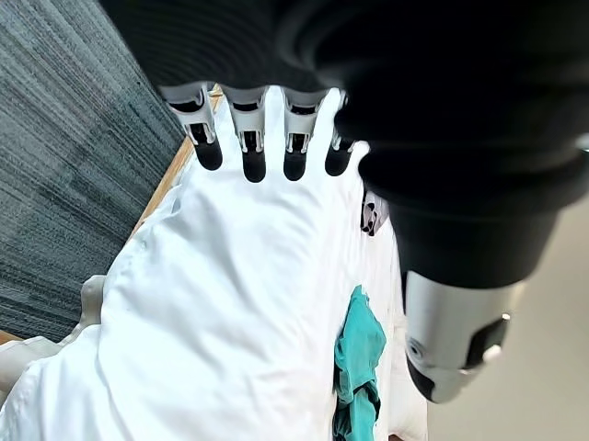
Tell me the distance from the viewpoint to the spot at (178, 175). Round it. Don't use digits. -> Eighteen inches.
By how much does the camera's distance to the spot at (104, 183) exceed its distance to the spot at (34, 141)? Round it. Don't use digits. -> Five inches.
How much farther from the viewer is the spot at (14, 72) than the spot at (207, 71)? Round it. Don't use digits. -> Eighteen inches.
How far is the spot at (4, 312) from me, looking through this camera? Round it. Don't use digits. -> Twenty-two inches.
